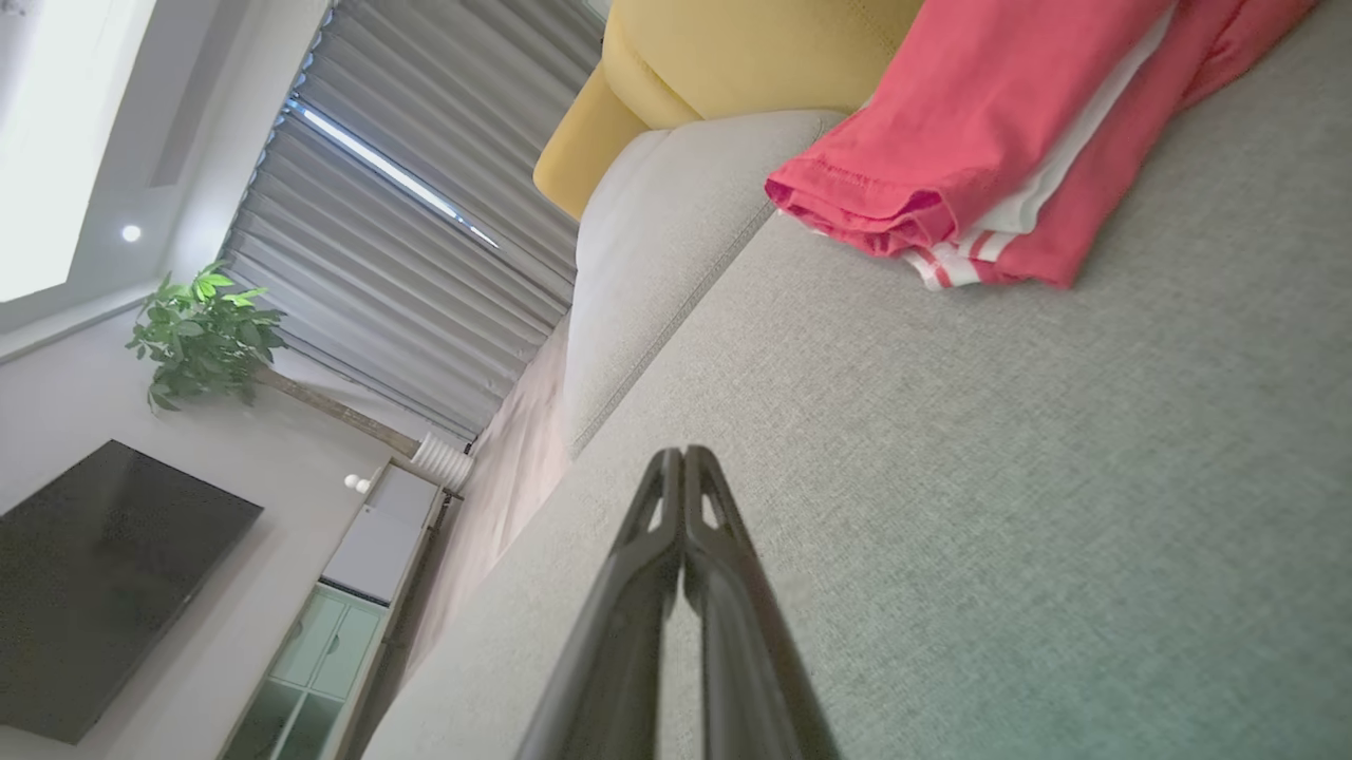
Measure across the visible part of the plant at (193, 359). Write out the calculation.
Physical span ≈ 74.8 cm
Edge pixels: (164, 408), (235, 289)
Span in the image = sqrt((235 - 164)^2 + (408 - 289)^2) = 139 px
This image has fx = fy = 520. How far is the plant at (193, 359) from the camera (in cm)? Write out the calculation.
Distance from the camera = focal length * physical span / span in the image = 520 * 74.8 / 139 = 279.8 cm
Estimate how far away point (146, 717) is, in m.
1.722
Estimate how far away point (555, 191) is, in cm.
262.1
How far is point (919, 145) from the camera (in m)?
0.201
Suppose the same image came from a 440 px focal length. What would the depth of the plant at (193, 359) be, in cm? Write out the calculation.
Distance from the camera = focal length * physical span / span in the image = 440 * 74.8 / 139 = 236.8 cm
